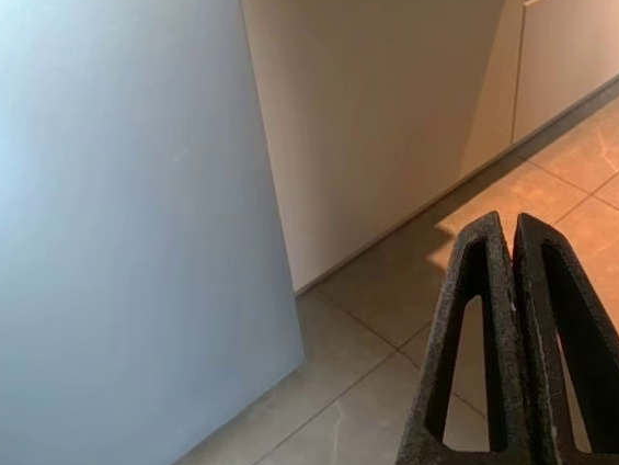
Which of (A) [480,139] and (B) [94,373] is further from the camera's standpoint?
(A) [480,139]

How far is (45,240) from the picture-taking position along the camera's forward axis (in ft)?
2.579

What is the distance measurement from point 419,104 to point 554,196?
450 millimetres

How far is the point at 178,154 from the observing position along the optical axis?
2.754 feet

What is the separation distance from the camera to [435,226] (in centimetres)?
142.6

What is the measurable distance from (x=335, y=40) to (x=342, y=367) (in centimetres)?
53.9

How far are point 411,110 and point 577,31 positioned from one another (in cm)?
48.4

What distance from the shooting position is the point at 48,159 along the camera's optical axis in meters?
0.749

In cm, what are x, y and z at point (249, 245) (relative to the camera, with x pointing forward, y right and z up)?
(97.8, -7.6, -1.8)

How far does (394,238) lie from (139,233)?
0.661 metres

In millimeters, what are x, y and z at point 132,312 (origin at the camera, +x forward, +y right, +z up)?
(904, -208, -97)

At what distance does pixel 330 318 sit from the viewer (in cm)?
128.8

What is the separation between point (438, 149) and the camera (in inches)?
50.33

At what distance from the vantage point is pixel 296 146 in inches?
40.98

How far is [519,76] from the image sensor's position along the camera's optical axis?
1.338 m

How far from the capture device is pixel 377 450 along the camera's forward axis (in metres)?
1.083

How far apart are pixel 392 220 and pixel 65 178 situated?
65.7 centimetres

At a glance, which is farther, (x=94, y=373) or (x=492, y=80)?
(x=492, y=80)

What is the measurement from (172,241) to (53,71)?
25.1 centimetres

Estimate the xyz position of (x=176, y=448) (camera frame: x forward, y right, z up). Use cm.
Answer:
(108.2, -18.9, -31.7)
